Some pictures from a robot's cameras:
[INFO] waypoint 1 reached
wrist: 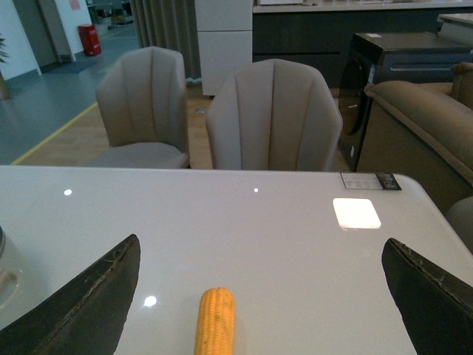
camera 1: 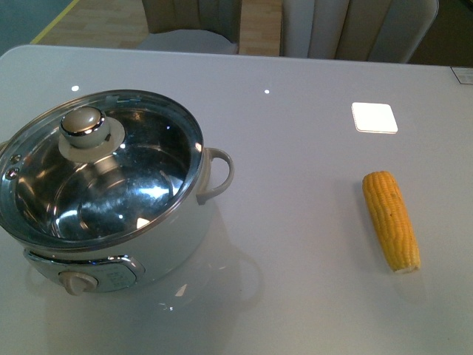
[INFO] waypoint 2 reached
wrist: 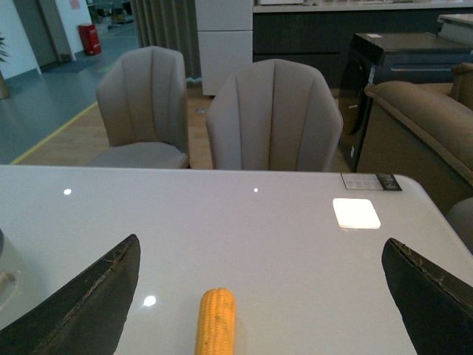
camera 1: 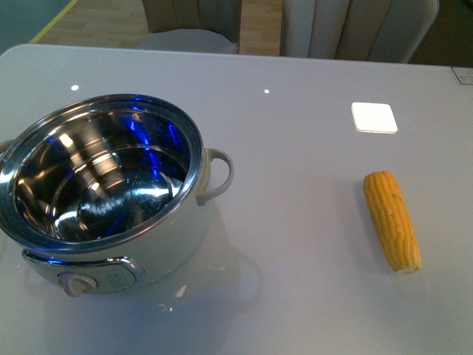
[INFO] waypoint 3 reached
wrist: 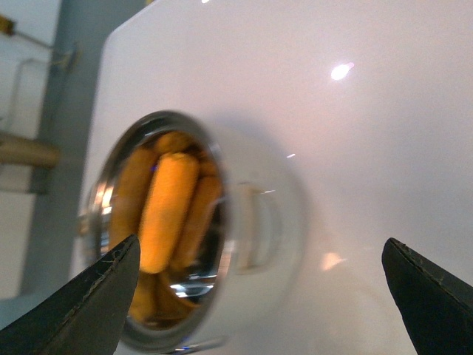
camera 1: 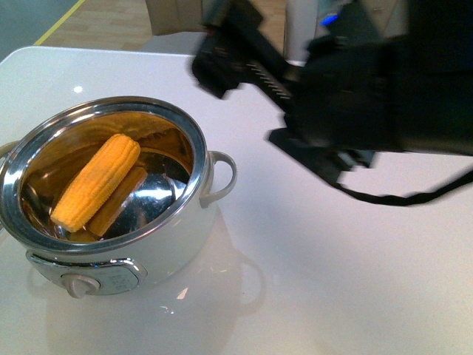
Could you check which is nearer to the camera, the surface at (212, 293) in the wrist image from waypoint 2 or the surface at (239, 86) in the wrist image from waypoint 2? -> surface at (212, 293) in the wrist image from waypoint 2
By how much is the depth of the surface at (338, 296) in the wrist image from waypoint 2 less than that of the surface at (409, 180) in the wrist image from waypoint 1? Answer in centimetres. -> 29.3
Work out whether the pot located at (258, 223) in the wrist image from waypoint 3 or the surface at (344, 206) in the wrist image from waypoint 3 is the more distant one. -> surface at (344, 206) in the wrist image from waypoint 3
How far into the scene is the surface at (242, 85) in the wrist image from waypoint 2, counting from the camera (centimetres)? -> 105.4
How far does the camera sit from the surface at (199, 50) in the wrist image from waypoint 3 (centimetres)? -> 52.4
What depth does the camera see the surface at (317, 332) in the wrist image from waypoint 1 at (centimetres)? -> 41.9
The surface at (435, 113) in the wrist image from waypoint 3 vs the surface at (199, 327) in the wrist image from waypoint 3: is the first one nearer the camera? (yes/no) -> No
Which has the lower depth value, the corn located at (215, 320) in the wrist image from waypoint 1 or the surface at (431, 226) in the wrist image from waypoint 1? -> corn located at (215, 320) in the wrist image from waypoint 1
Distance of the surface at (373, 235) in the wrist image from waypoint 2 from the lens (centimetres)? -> 60.0
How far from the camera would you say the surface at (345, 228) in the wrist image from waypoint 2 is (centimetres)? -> 61.8
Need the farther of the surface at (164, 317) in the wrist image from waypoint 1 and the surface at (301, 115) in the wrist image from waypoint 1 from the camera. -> surface at (301, 115) in the wrist image from waypoint 1
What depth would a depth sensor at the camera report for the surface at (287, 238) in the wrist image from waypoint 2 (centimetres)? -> 59.5
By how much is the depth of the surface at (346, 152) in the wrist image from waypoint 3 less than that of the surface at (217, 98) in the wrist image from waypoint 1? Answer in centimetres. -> 71.5
